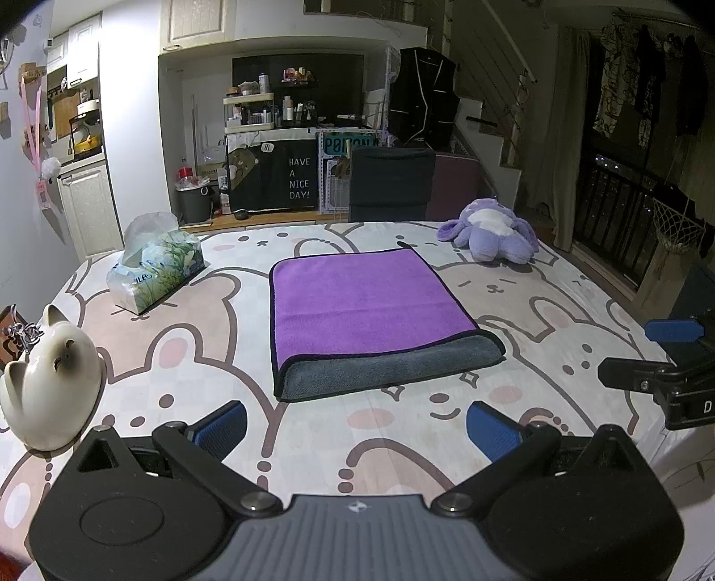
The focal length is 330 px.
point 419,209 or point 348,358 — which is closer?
point 348,358

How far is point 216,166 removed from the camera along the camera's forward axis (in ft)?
7.078

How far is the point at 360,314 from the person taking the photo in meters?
0.483

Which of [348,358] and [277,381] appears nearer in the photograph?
[277,381]

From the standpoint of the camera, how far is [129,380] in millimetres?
360

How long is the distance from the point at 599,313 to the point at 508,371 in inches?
12.30

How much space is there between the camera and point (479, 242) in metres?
0.627

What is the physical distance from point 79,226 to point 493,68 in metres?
3.210

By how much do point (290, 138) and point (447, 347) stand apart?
1996 mm

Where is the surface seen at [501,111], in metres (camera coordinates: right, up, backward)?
(1.065, 1.591, -1.912)

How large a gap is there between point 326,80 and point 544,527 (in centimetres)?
263.8

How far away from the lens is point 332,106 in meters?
2.071

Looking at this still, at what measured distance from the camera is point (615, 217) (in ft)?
6.983

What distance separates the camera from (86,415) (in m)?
0.297

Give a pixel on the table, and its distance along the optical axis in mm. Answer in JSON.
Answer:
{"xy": [558, 357], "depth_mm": 434}

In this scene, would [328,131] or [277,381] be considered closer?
[277,381]

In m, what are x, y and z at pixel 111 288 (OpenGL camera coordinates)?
(-0.415, 0.066, -0.453)

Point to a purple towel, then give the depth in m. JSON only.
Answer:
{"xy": [367, 304], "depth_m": 0.507}

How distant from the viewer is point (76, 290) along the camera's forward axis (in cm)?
51.9
